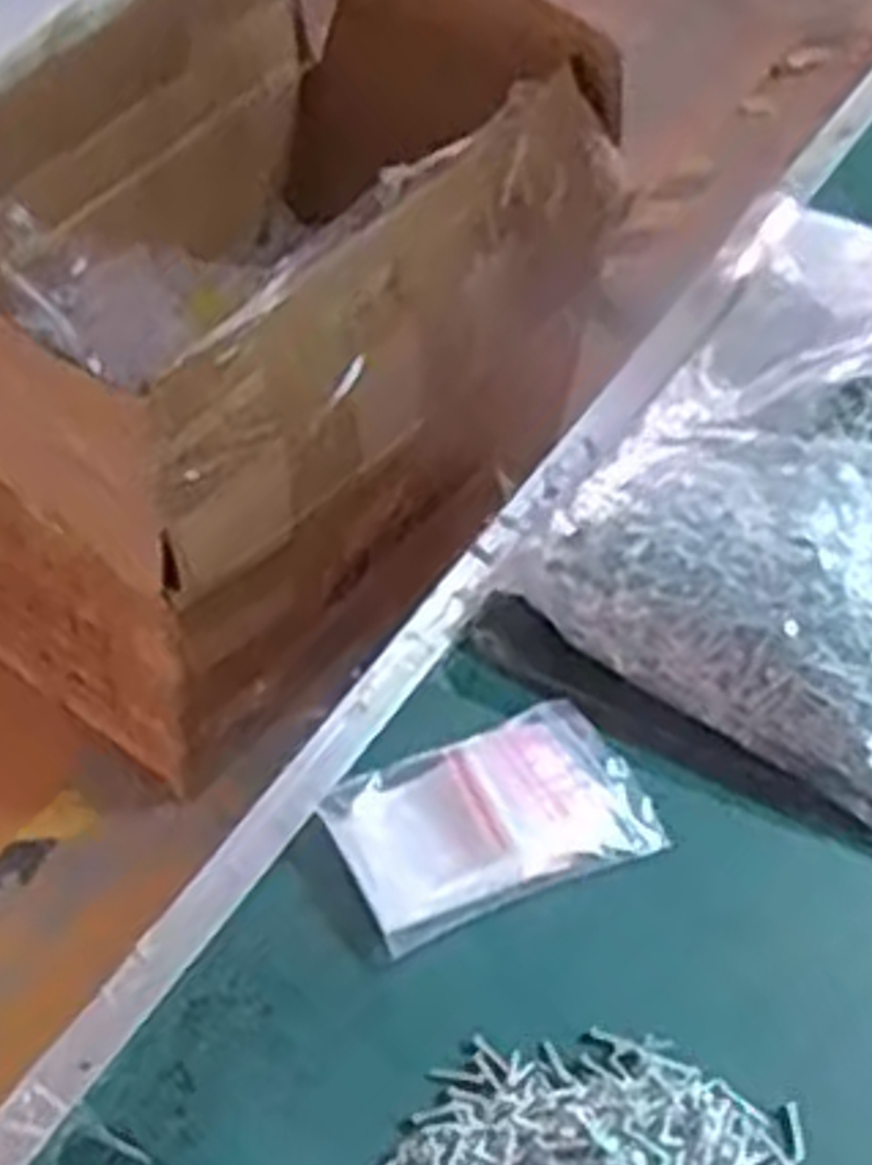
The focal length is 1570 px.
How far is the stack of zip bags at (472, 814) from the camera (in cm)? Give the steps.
Endpoints: (349, 877), (629, 767)
True size ~ 11.5 cm
Size in the image = sqrt((629 - 349)**2 + (877 - 767)**2) = 301 px
Depth = focal length * true size / size in the image = 1570 * 11.5 / 301 = 60.0 cm
